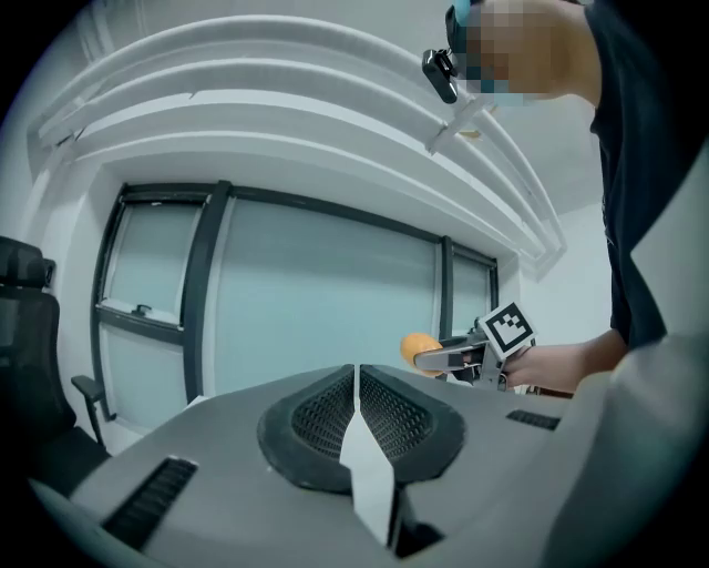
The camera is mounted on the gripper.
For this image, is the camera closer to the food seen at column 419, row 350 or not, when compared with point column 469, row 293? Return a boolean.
True
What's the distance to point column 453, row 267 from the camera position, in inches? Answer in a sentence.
The z-distance from the camera to point column 453, row 267 is 56.2in.
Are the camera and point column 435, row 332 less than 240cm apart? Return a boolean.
True
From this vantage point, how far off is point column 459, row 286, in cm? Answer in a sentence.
Looking through the camera, point column 459, row 286 is about 143.6cm away.
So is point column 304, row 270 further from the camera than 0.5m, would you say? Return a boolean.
True
